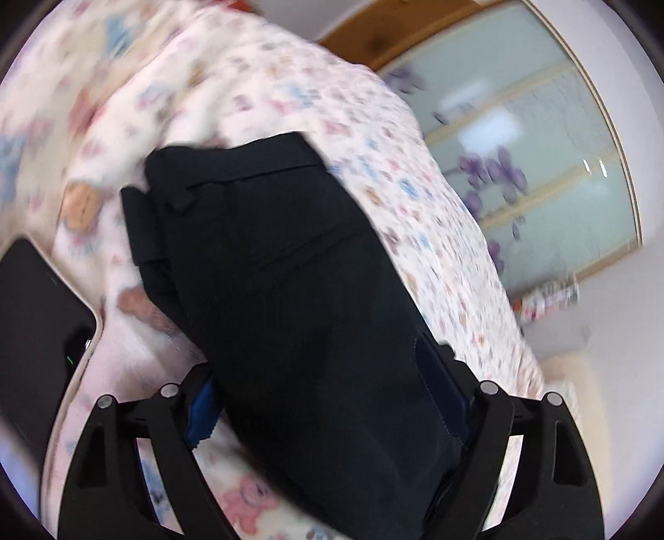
the point at column 194, row 244 depth (cm): 12
depth to the point at column 367, row 318 (cm): 18
the point at column 147, row 378 ↔ the point at column 133, row 182 distance (cm): 11
the point at column 188, row 329 distance from viewpoint (cm): 10
the point at column 147, row 378 range from camera (cm): 8
foreground pick, the point at column 248, row 100 vs the point at column 181, row 176: point at column 181, row 176
depth to the point at column 133, row 182 (cm): 11
